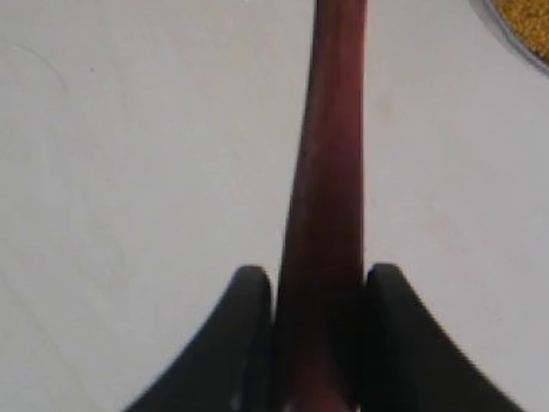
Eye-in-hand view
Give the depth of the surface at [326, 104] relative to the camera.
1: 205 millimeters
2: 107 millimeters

2: 107 millimeters

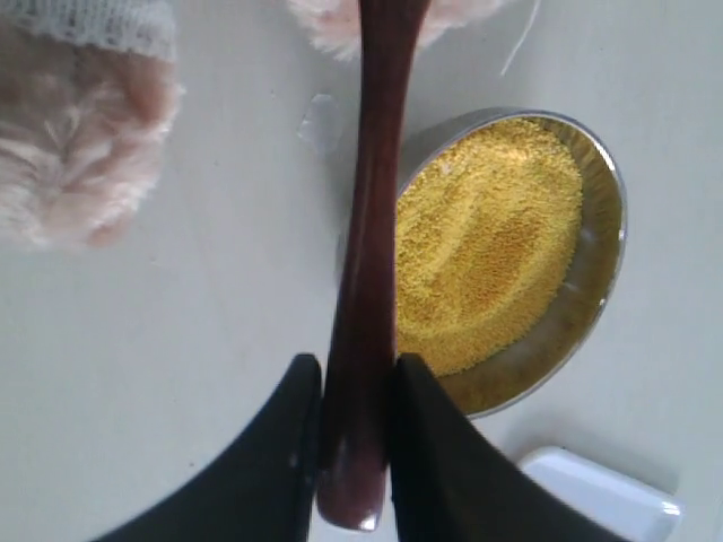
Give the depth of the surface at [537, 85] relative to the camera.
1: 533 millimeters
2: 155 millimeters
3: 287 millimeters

3: 287 millimeters

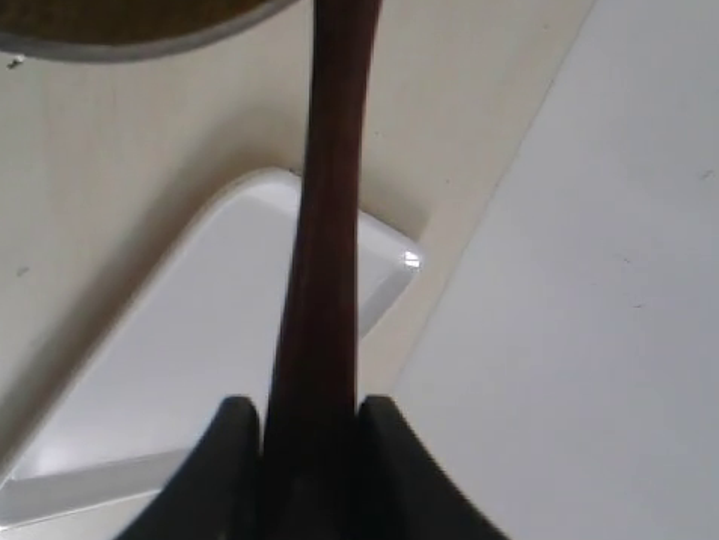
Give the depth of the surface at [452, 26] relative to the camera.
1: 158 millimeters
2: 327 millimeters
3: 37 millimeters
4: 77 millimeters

2: 327 millimeters

